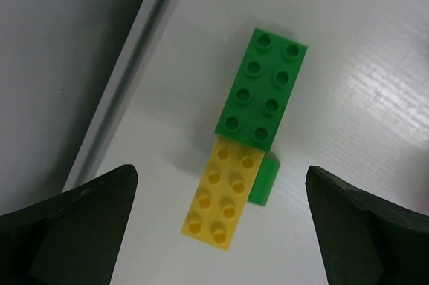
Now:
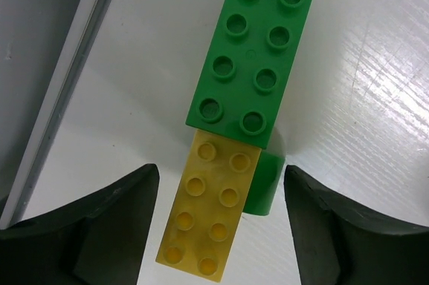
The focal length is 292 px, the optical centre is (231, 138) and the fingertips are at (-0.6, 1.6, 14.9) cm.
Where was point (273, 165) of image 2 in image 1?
[272, 167]
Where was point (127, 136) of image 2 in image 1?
[161, 149]
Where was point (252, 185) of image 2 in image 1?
[256, 180]
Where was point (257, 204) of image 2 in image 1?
[259, 196]
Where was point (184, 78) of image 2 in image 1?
[207, 104]
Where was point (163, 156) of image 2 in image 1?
[189, 162]
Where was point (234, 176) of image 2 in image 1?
[243, 172]
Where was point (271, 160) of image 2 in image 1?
[271, 163]
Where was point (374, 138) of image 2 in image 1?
[352, 143]
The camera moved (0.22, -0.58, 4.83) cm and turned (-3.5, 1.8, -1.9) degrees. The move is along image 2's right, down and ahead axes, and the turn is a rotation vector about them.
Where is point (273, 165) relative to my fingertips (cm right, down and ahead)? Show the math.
Match in image 1: (272, 167)
Lens distortion: small
With the camera's turn undone = (272, 167) rotated by (3.5, -1.8, 1.9) degrees = (262, 150)
Parallax in y = 150 - 165 = -15 px
Pixels from centre = 150 - 138 = 12 px
Depth = (focal length * move down - pixels from centre * move ahead) / parallax = (292 * (-0.58) - 12 * 4.83) / (-15) = (-169.36 - 57.96) / (-15) = -227.32 / (-15) = 15.2 cm
Right of the camera = (x - centre x) * depth / focal length = (273 - 231) * 15.2 / 292 = 2.2 cm
Down from the camera = (y - centre y) * depth / focal length = (165 - 138) * 15.2 / 292 = 1.4 cm
Offset = (right, down, depth) - fingertips = (2.2, 1.4, 15.2) - (-0.6, 1.6, 14.9) = (2.8, -0.2, 0.3) cm
Between the fingers? maybe
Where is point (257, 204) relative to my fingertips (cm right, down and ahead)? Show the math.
Match in image 1: (259, 196)
Lens distortion: small
With the camera's turn undone = (259, 196) rotated by (3.5, -1.8, 1.9) degrees = (248, 178)
Parallax in y = 178 - 204 = -26 px
Pixels from centre = 178 - 138 = 40 px
Depth = (focal length * move down - pixels from centre * move ahead) / parallax = (292 * (-0.58) - 40 * 4.83) / (-26) = (-169.36 - 193.2) / (-26) = -362.56 / (-26) = 13.9 cm
Right of the camera = (x - centre x) * depth / focal length = (257 - 231) * 13.9 / 292 = 1.2 cm
Down from the camera = (y - centre y) * depth / focal length = (204 - 138) * 13.9 / 292 = 3.1 cm
Offset = (right, down, depth) - fingertips = (1.2, 3.1, 13.9) - (-0.6, 1.6, 14.9) = (1.8, 1.5, -1.0) cm
Between the fingers? yes
